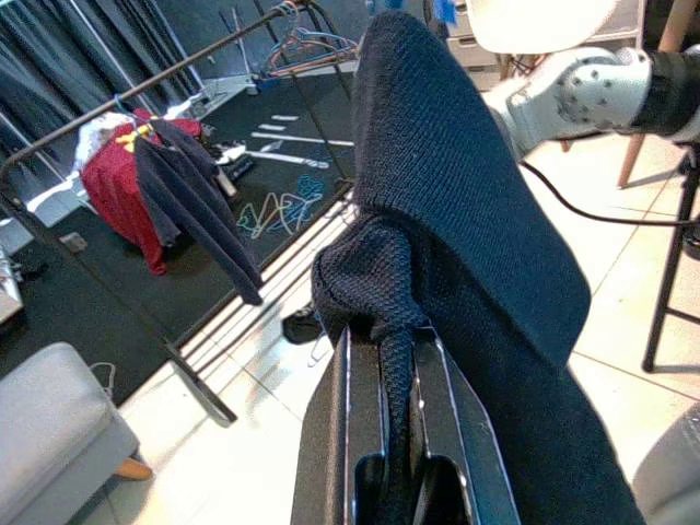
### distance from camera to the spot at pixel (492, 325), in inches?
4.1 inches

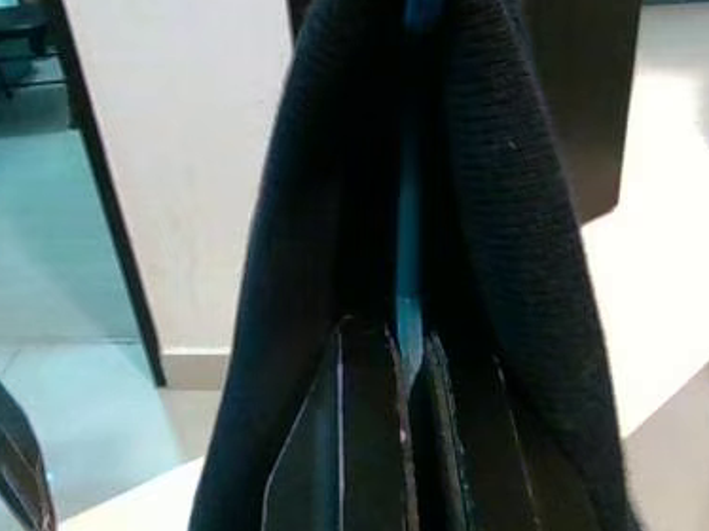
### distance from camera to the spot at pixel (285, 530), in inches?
2.7 inches

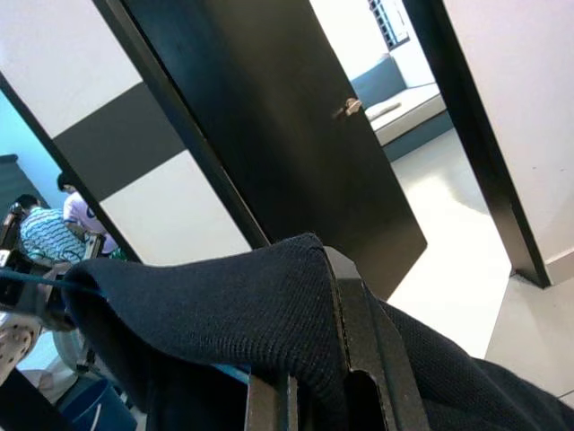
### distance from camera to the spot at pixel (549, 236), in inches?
44.5 inches

